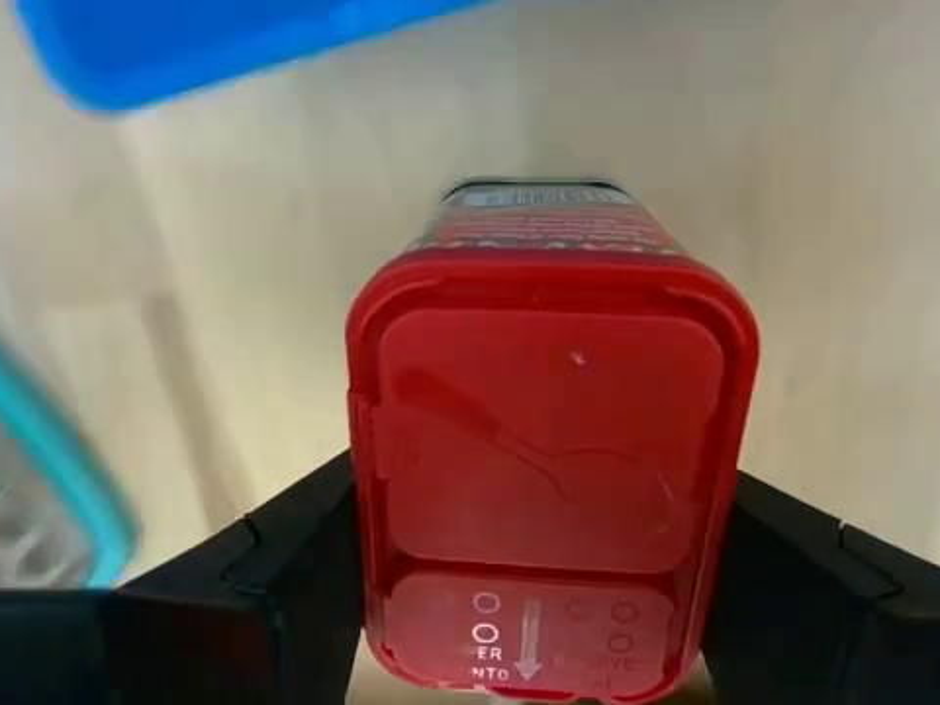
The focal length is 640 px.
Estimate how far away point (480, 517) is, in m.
0.078
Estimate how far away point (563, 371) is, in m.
0.071
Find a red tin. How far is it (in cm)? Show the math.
Position in the image: (551, 492)
Edge pixels: (351, 437), (738, 445)
Size in pixels = √((738 − 351)² + (445 − 437)²) = 387 px
Real size ≈ 4.6 cm
Depth = focal length × real size / size in pixels = 640 × 4.6 / 387 = 7.6 cm
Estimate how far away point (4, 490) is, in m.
0.173
